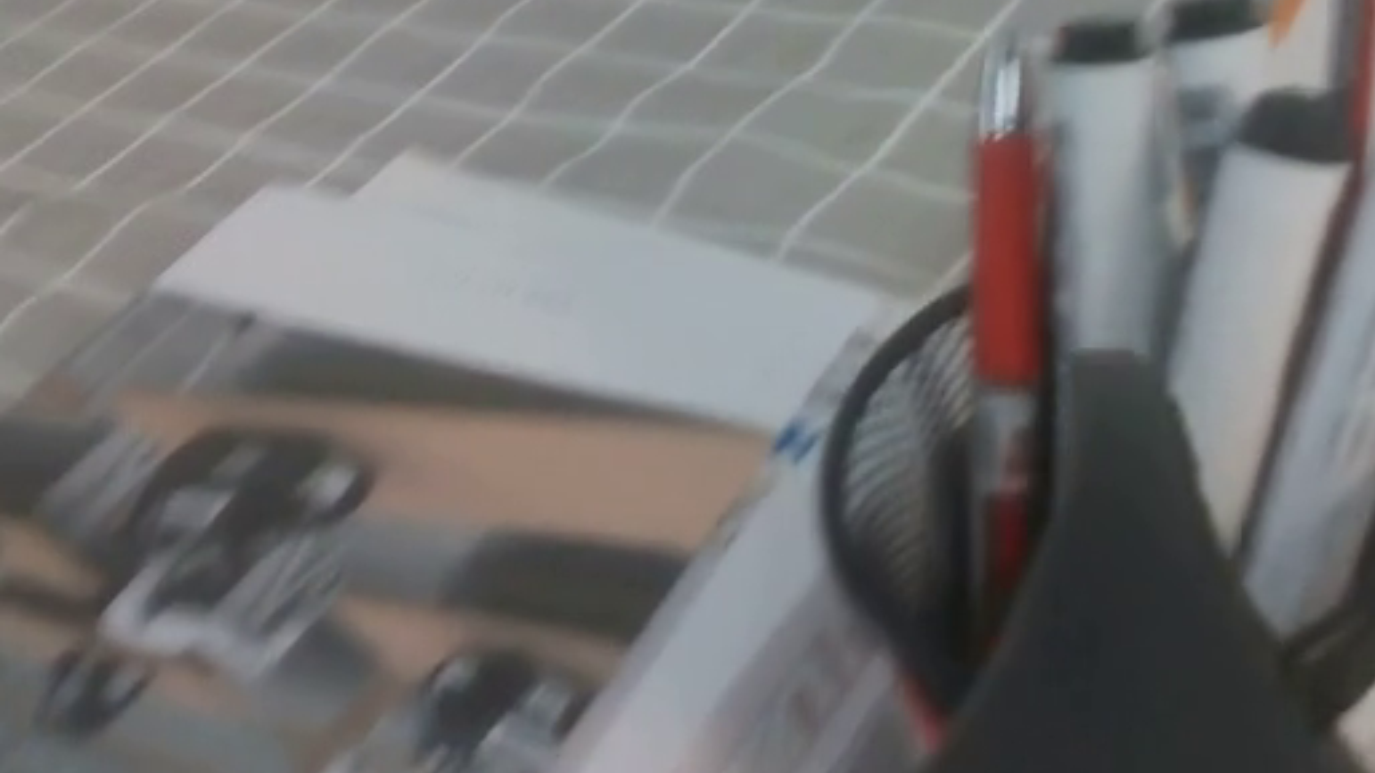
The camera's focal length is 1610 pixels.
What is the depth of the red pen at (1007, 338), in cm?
25.7
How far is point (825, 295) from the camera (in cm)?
38.4
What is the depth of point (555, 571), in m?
0.339
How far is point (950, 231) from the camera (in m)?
0.450
